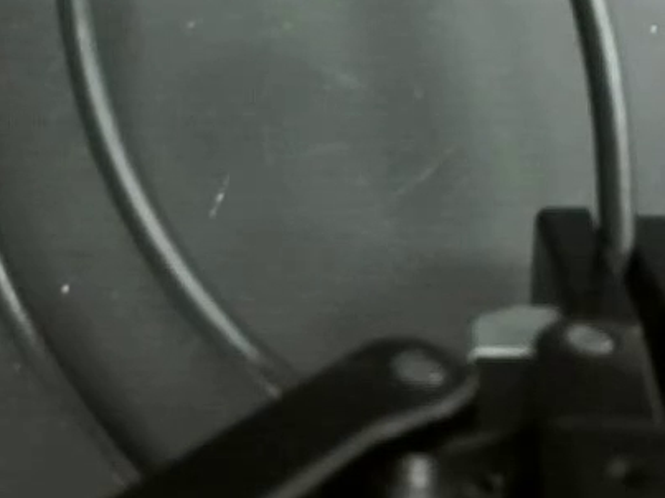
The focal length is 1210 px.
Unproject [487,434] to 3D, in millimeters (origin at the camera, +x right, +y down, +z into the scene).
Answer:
(16, 18, 122)

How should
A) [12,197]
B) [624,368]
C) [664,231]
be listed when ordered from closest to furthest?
1. [624,368]
2. [664,231]
3. [12,197]

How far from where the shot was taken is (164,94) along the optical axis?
19.8 centimetres

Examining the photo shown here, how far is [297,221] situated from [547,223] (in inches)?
2.10

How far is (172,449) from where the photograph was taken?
0.21 meters

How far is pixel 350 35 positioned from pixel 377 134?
1.7 cm

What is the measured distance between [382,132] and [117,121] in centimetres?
4.5

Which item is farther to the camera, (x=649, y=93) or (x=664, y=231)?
(x=649, y=93)

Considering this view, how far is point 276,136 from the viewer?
200 millimetres

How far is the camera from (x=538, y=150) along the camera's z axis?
0.664 ft

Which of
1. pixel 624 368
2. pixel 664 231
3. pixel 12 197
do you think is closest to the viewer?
pixel 624 368

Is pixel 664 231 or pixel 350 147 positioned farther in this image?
pixel 350 147

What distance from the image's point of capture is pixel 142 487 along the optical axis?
0.10 meters

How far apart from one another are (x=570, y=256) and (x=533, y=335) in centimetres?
1.7

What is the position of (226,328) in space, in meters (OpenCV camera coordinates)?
(-0.016, 0.012, 0.184)

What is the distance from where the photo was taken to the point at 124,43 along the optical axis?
19.6cm

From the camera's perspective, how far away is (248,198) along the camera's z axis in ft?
0.66

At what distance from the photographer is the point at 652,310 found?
147 millimetres

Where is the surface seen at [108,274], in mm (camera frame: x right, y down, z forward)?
(-37, 4, 203)

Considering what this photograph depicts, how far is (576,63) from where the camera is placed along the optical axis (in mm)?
200

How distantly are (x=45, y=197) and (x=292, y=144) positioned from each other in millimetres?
41
